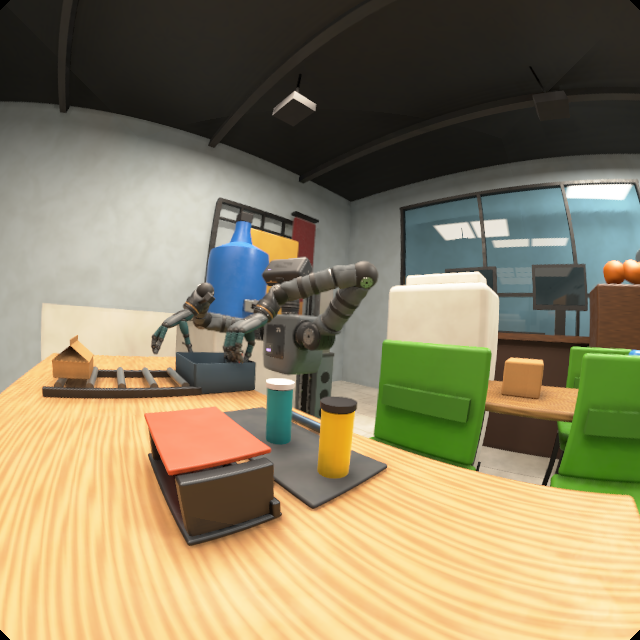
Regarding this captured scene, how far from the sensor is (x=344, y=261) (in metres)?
4.76

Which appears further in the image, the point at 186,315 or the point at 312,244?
the point at 312,244

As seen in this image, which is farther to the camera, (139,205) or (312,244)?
(312,244)

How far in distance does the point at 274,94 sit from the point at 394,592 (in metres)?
3.35

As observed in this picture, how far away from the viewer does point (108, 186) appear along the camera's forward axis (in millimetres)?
2094

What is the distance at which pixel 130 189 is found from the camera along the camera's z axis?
2.29m

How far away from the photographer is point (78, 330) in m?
2.00

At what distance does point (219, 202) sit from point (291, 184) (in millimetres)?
1377

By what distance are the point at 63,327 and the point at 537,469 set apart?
4415 millimetres

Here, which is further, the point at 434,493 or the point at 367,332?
the point at 367,332

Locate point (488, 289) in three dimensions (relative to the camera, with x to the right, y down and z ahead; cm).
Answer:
(87.7, -15.9, 120.4)

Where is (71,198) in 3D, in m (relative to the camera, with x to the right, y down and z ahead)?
(-2.695, -1.318, 1.804)

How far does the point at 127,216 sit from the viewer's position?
2315 mm

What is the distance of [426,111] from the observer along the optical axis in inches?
86.05

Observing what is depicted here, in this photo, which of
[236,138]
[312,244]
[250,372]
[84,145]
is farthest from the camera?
[312,244]

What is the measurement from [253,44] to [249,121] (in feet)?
3.93

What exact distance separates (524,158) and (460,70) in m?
1.78

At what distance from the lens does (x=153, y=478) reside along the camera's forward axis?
23.3 cm

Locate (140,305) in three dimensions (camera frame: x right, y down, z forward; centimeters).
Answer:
(-198.7, -16.0, 251.4)

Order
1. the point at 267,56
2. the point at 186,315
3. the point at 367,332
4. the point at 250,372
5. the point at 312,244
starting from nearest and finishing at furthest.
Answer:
the point at 250,372 < the point at 186,315 < the point at 267,56 < the point at 312,244 < the point at 367,332

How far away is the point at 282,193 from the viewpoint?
3.77 m

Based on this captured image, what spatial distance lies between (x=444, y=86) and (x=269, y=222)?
2885 mm

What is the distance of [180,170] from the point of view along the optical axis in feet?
8.79
